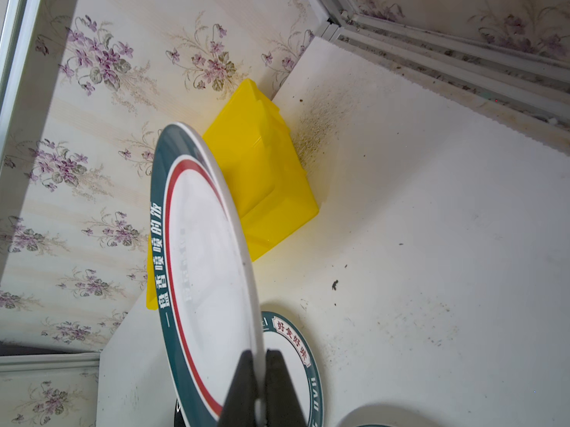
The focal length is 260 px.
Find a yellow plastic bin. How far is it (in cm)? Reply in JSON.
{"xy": [246, 137], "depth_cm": 51.2}
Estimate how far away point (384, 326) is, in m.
0.27
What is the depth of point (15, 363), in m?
0.78
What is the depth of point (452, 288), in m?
0.24
